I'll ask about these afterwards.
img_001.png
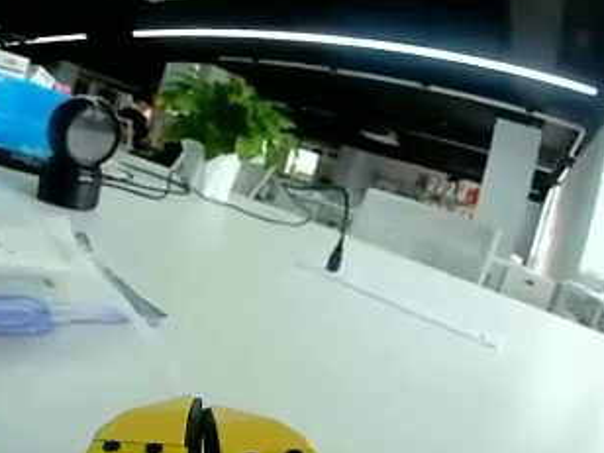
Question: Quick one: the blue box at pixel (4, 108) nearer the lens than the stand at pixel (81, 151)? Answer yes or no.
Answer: No.

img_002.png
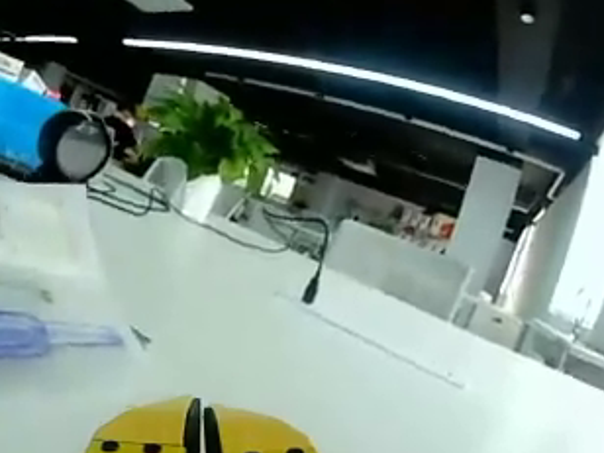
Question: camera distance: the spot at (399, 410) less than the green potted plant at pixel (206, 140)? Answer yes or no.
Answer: Yes.

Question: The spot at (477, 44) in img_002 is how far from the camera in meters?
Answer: Around 3.138 m.

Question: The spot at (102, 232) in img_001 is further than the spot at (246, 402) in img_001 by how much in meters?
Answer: Around 0.198 m.

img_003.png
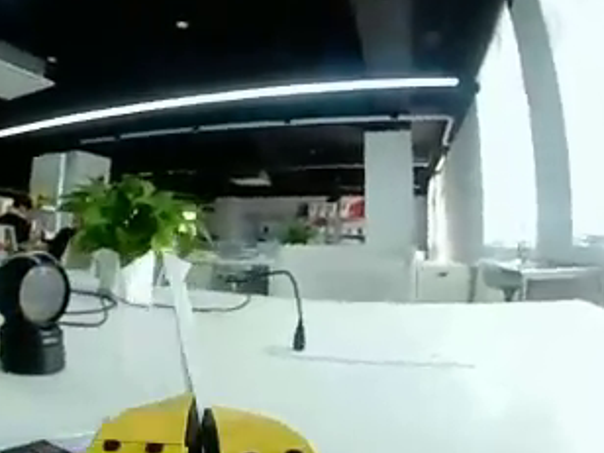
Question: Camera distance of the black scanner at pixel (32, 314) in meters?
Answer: Around 0.365 m.

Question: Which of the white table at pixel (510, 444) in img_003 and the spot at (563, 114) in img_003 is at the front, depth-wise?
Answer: The white table at pixel (510, 444) in img_003.

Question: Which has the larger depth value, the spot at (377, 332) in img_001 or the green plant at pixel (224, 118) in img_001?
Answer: The green plant at pixel (224, 118) in img_001.

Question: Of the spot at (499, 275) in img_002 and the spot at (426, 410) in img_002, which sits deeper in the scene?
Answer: The spot at (499, 275) in img_002.

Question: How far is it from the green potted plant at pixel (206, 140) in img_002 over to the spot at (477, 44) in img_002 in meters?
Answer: Around 3.131 m.

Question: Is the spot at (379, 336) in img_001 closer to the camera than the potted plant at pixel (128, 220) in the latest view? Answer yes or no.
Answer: Yes.

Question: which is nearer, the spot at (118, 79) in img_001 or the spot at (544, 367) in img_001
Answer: The spot at (544, 367) in img_001.

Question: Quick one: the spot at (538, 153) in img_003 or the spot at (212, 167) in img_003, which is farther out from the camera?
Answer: The spot at (212, 167) in img_003.

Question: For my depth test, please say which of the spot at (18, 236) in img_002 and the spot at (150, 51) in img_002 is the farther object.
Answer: The spot at (150, 51) in img_002.

